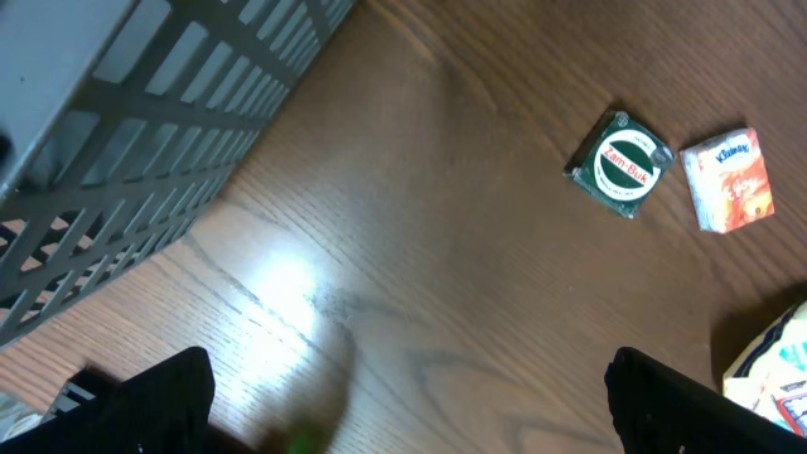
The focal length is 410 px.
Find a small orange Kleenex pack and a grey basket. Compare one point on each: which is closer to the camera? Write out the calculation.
Small orange Kleenex pack: at (724, 163), depth ≈ 32.1 cm
Grey basket: at (130, 145), depth ≈ 14.4 cm
Comparison: 14.4 < 32.1
Answer: grey basket
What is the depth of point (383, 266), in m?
0.354
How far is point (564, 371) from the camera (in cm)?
37.6
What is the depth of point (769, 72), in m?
0.343
